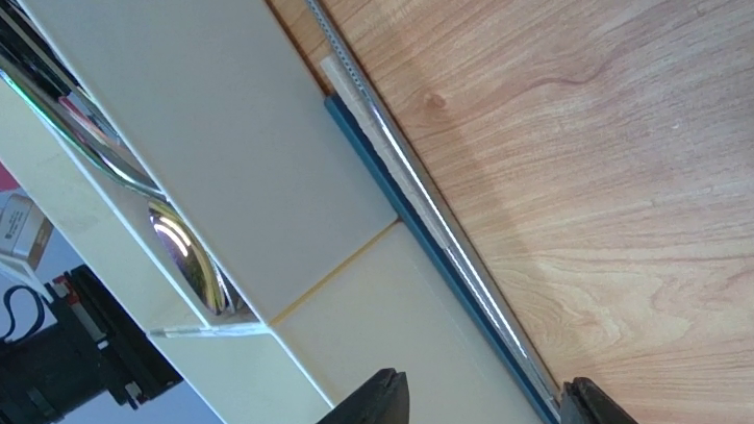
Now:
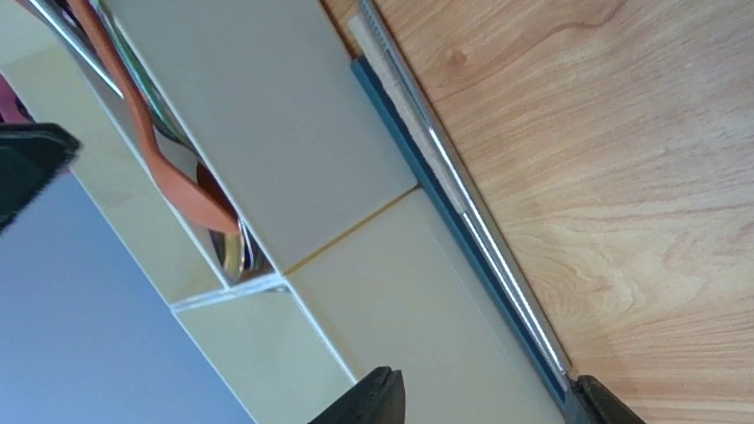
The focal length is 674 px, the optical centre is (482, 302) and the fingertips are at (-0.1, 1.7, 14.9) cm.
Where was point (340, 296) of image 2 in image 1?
[326, 337]
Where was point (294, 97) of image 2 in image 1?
[268, 140]
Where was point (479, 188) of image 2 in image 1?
[462, 224]
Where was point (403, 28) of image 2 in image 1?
[378, 69]
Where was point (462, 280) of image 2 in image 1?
[447, 309]
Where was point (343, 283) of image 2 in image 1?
[329, 324]
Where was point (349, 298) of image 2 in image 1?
[336, 341]
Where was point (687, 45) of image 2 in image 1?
[674, 107]
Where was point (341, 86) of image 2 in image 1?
[314, 124]
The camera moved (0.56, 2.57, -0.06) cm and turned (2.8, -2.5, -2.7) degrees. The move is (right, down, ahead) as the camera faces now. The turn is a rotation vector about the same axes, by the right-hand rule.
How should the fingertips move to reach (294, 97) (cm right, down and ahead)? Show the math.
Match in image 1: (268, 140)
Lens distortion: small
With the camera's turn undone = (268, 140) rotated by (-2.8, 2.5, 2.7) degrees = (309, 167)
Shift in y = 167 - 97 = 70 px
Pixels from centre = 167 - 302 = -135 px
Depth = (focal length × move down - pixels from centre × move ahead) / shift = (674 × 2.57 - (-135) × (-0.06)) / 70 = (1732.18 - 8.1) / 70 = 1724.08 / 70 = 24.6 cm
Right of the camera = (x - centre x) × depth / focal length = (294 - 482) × 24.6 / 674 = -6.9 cm
Down from the camera = (y - centre y) × depth / focal length = (97 - 302) × 24.6 / 674 = -7.5 cm
From the fingertips = (right, down, depth) - fingertips = (-6.9, -7.5, 24.6) - (-0.1, 1.7, 14.9) = (-6.8, -9.2, 9.7) cm
Between the fingers? no
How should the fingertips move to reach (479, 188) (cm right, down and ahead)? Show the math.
Match in image 1: (462, 224)
Lens distortion: small
With the camera's turn undone = (462, 224) rotated by (-2.8, 2.5, 2.7) degrees = (494, 257)
Shift in y = 257 - 188 = 69 px
Pixels from centre = 257 - 302 = -45 px
Depth = (focal length × move down - pixels from centre × move ahead) / shift = (674 × 2.57 - (-45) × (-0.06)) / 69 = (1732.18 - 2.7) / 69 = 1729.48 / 69 = 25.1 cm
Right of the camera = (x - centre x) × depth / focal length = (479 - 482) × 25.1 / 674 = -0.1 cm
Down from the camera = (y - centre y) × depth / focal length = (188 - 302) × 25.1 / 674 = -4.2 cm
From the fingertips = (right, down, depth) - fingertips = (-0.1, -4.2, 25.1) - (-0.1, 1.7, 14.9) = (0.0, -5.9, 10.2) cm
Between the fingers? no
